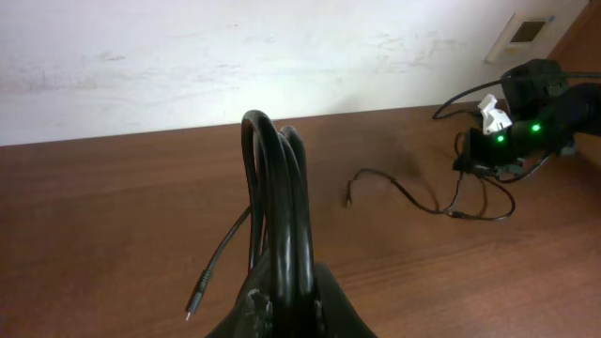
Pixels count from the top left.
> I want to know how far the spot at (439, 21) is from the camera.
~66.5 cm
> I want to know how far the spot at (174, 246) is from the camera.
~48.9 cm
> I want to know how far the spot at (328, 222) is from the camera.
~56.0 cm
> I want to know how far the spot at (392, 128) is from the camera.
~78.1 cm
> I want to know how far the spot at (498, 214) is from the camera.
~63.5 cm
> I want to know how far the spot at (381, 124) is from the camera.
~78.4 cm
> How far is the spot at (418, 229) from me, looking through this camera?
~57.9 cm
> Any idea how far the spot at (328, 222) is from the spot at (174, 246)?
~26.5 cm
